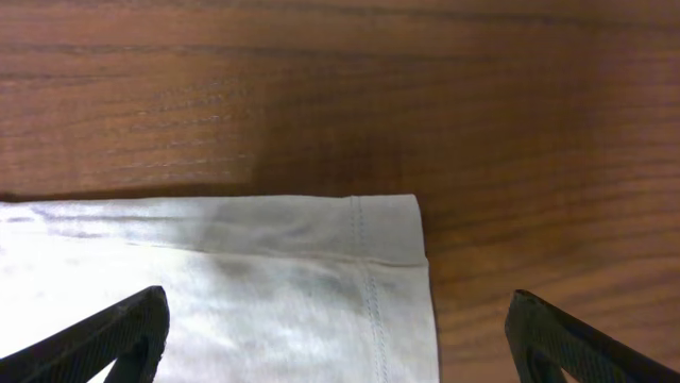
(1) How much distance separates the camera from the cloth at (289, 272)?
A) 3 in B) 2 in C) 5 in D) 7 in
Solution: C)
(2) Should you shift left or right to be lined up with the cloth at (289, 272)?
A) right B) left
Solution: B)
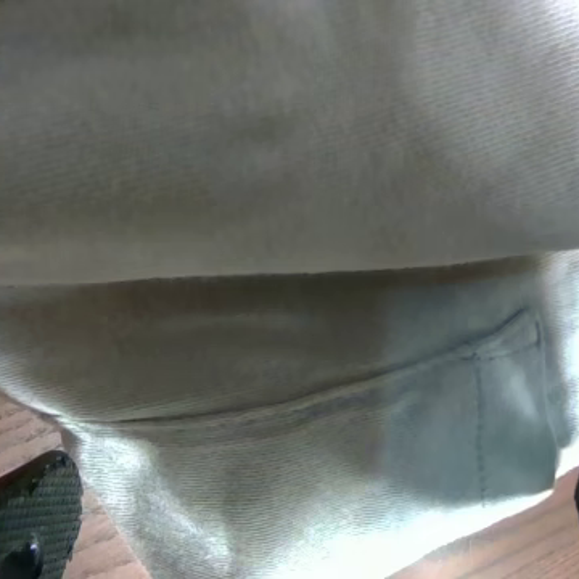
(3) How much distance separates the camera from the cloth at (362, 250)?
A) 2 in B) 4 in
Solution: B)
